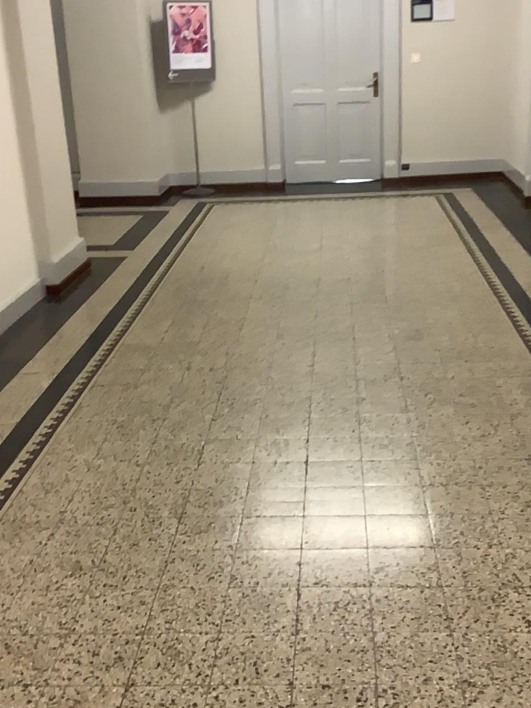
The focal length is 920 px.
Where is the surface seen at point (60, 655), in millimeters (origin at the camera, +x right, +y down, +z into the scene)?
(-518, 764, 2385)

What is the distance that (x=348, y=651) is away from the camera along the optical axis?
2.34 m

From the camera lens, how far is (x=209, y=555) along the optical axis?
9.19ft

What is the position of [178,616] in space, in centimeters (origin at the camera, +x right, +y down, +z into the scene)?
(-23, 71, 252)

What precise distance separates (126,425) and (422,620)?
66.3 inches

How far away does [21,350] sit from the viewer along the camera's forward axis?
471cm

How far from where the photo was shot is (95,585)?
2682 millimetres

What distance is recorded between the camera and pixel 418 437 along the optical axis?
11.5 feet

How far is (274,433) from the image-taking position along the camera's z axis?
3.60m

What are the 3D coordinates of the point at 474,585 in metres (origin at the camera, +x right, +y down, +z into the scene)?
(0.58, 0.64, 2.57)

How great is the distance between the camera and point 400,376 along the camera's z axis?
4097 mm

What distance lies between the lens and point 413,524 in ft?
9.52

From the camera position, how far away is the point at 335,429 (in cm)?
361
